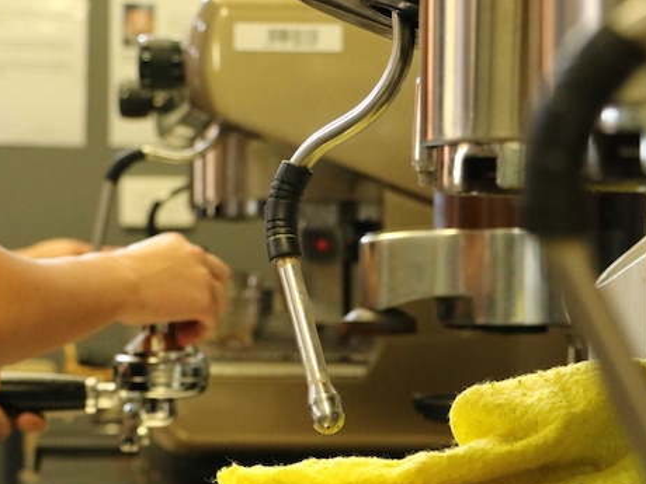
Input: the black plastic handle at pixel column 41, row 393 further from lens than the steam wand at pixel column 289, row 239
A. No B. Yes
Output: B.
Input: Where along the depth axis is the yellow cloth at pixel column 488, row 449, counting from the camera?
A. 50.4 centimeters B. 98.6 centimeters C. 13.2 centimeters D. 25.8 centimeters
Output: B.
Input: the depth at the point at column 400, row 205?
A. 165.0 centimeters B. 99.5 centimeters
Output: A.
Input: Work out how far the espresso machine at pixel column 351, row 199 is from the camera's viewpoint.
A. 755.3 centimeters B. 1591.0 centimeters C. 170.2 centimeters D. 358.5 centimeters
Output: C.
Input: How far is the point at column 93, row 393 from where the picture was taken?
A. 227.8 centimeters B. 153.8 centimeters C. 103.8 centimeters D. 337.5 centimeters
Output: B.
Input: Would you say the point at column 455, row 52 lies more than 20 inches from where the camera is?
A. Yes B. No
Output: A.
